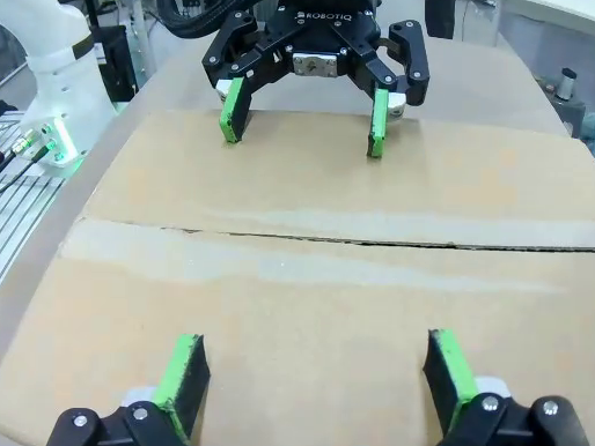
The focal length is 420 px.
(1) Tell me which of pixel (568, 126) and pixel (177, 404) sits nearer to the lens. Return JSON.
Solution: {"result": "pixel (177, 404)"}
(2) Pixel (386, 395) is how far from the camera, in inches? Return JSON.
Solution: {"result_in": 5.4}
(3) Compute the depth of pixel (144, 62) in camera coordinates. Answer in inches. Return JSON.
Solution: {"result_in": 80.3}
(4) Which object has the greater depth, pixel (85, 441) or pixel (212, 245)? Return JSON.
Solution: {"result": "pixel (212, 245)"}
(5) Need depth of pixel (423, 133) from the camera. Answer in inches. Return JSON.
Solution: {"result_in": 9.6}
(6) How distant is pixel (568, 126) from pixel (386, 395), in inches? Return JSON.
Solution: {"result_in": 74.6}
